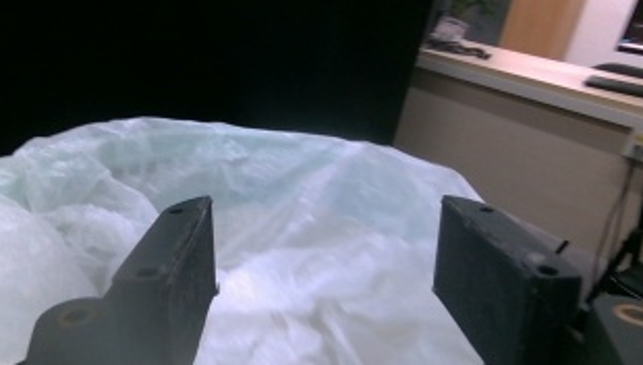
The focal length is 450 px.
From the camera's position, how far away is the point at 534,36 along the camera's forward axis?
13.445 ft

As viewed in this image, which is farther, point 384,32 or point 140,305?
point 384,32

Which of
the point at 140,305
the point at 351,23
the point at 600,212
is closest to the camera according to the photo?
the point at 140,305

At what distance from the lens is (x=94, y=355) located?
0.176 feet

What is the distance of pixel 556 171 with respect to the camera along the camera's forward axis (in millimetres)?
1587

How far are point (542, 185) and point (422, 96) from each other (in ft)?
1.895

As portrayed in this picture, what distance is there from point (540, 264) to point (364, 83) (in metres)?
1.357

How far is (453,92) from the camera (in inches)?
70.52

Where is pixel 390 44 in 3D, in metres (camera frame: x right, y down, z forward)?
(0.204, -0.410, 1.375)

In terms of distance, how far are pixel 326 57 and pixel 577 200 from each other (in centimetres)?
96.7

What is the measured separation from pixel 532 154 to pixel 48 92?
149.3 cm

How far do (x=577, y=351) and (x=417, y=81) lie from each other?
1.920m

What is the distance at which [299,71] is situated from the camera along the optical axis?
4.011ft

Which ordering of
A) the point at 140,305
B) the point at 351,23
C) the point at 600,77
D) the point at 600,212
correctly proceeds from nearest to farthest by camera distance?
the point at 140,305 → the point at 351,23 → the point at 600,212 → the point at 600,77

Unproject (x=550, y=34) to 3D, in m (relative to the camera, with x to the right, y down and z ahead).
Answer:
(1.929, -1.252, 4.001)

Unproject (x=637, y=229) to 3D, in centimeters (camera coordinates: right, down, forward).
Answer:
(77.6, 11.6, 116.0)

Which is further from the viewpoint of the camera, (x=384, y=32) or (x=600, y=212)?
(x=600, y=212)

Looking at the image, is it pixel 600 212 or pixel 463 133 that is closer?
pixel 600 212

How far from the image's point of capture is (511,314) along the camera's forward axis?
0.251ft

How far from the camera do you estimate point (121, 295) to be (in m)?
0.066

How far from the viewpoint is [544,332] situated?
0.073 m

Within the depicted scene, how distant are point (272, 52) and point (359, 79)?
333 mm

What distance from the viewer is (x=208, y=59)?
1.018m
